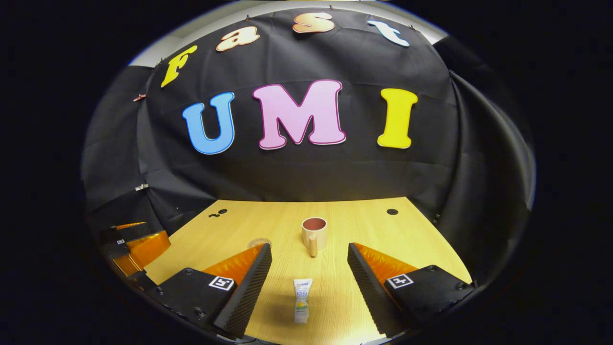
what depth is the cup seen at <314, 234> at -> Estimated at 40.7 centimetres.
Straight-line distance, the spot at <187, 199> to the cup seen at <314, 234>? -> Around 89.3 centimetres.
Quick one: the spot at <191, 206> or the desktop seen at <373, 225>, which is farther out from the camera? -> I think the spot at <191, 206>.
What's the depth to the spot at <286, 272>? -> The spot at <286, 272> sits about 35.0 centimetres away.
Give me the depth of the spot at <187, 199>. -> Around 78.0 centimetres.
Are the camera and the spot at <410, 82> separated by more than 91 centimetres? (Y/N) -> N
